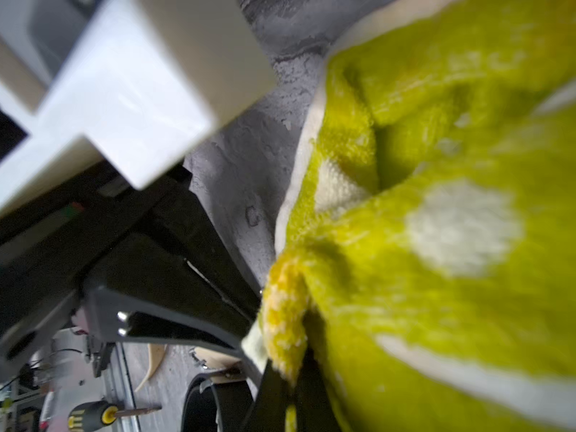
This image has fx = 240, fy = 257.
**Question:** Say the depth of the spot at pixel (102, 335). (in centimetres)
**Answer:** Its depth is about 11.1cm.

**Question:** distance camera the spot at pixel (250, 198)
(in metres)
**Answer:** Maybe 0.147m.

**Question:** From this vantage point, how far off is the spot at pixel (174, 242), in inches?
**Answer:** Approximately 4.0in.

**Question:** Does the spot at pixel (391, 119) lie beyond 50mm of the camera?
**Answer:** Yep

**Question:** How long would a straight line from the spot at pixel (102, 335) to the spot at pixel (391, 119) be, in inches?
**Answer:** Close to 5.8in.

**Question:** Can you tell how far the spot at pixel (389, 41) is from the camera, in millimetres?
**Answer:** About 77mm.

